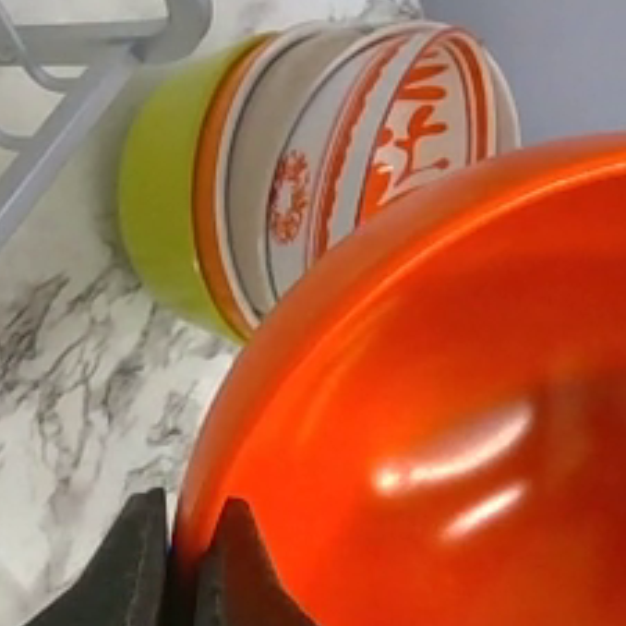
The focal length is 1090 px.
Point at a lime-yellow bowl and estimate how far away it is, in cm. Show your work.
Pixel: (156, 181)
Endpoints: (174, 309), (197, 60)
Span in pixels = sqrt((197 - 174)^2 + (309 - 60)^2) = 250 px
Actual span ≈ 8.4 cm
Distance from the camera = focal length * actual span / span in pixels = 1090 * 8.4 / 250 = 36.6 cm
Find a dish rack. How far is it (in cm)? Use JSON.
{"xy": [95, 56], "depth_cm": 29.6}
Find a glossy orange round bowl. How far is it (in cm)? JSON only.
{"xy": [610, 389], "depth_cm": 17.3}
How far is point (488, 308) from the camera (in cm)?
16.1
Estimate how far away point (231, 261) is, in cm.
34.0
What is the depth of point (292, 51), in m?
0.340
